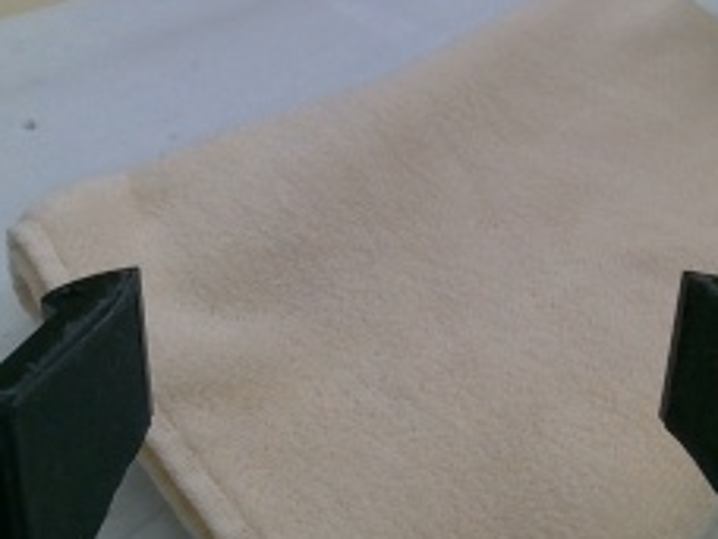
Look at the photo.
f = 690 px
(1) I want to know how far the surface at (x=533, y=436) is from the camera. Measure in inches. Digits only.
Solution: 6.6
(2) What's the camera depth reading for the surface at (x=278, y=45) in inches? Digits only.
Solution: 13.6
(3) How far are the surface at (x=423, y=133) and the surface at (x=278, y=45) from each other in inches? Digits only.
Solution: 5.7
(4) What is the distance between the surface at (x=275, y=414) and the surface at (x=48, y=401), measured point to point in inches? Digits only.
Solution: 3.8
(5) How much more distant from the viewpoint is the surface at (x=423, y=133) than the surface at (x=48, y=401) in inches? Digits only.
Solution: 6.4
(6) Estimate the distance between the camera and the surface at (x=426, y=39). Measure in inches. Digits only.
Solution: 14.4
(7) Depth estimate for the surface at (x=275, y=414), please. Measure in inches. Digits only.
Solution: 6.4
